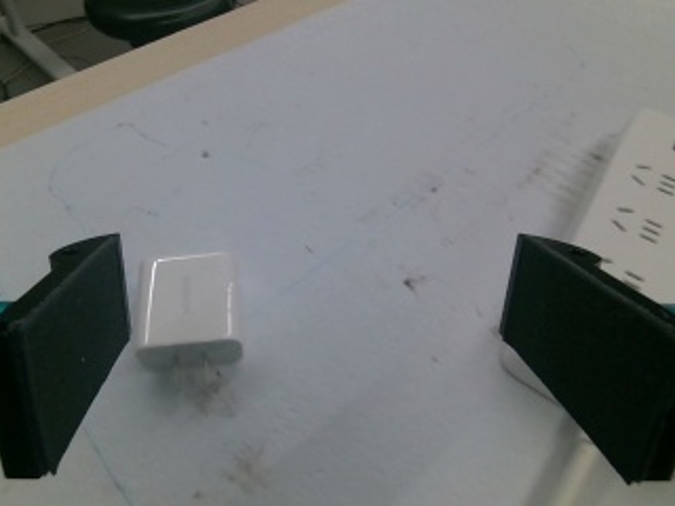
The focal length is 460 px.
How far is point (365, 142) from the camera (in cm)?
31.6
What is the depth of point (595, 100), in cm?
35.0
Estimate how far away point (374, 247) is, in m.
0.263
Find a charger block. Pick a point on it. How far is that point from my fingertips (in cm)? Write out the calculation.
Where the fingertips would meet: at (313, 283), depth ≈ 11.4 cm
Charger block: at (188, 308), depth ≈ 20.7 cm
Ahead = object depth − fingertip depth = 20.7 − 11.4 = 9.3 cm
Right of the fingertips ≈ -4.8 cm
Down from the fingertips ≈ 1.8 cm
Distance = √(ahead² + right² + down²) = √(9.3² + (-4.8)² + 1.8²) = 10.6 cm
